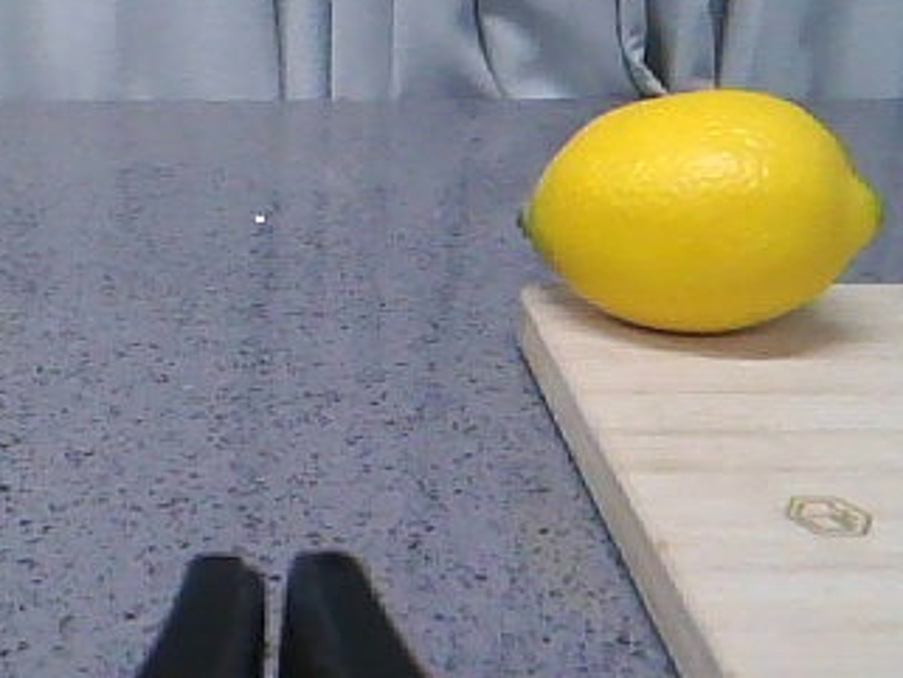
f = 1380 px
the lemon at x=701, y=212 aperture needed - 73 mm
